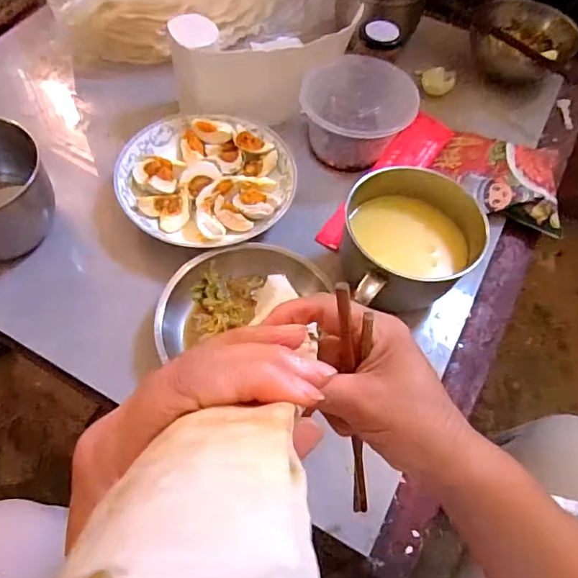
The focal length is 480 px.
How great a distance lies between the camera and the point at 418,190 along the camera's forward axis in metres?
0.519

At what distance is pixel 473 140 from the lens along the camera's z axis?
2.208 feet

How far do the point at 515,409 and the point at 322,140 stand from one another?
2.388ft

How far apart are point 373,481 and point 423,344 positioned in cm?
16.6

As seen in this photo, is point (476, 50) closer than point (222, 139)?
No

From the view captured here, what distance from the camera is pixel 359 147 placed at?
634mm

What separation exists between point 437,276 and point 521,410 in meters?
0.670

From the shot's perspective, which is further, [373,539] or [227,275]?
[227,275]

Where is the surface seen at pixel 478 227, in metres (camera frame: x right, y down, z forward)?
(0.195, -0.064, 0.515)

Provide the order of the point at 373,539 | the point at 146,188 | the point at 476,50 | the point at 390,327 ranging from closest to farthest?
the point at 390,327, the point at 373,539, the point at 146,188, the point at 476,50

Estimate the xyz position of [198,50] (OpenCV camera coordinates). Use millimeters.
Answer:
(-110, -287, 584)

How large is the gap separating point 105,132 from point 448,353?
631 mm

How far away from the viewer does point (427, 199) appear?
0.520 metres

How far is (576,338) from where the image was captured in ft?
3.652

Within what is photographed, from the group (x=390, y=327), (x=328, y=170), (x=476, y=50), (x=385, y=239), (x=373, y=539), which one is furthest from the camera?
(x=476, y=50)

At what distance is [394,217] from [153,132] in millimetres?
327

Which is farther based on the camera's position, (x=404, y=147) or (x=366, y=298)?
(x=404, y=147)

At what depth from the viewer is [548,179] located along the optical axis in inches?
24.62

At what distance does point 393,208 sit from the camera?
522mm

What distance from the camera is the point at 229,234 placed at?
562mm

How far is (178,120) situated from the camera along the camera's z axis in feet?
2.049

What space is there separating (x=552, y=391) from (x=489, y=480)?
986 mm

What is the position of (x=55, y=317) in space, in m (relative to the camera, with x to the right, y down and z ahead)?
(-0.260, 0.032, 0.519)
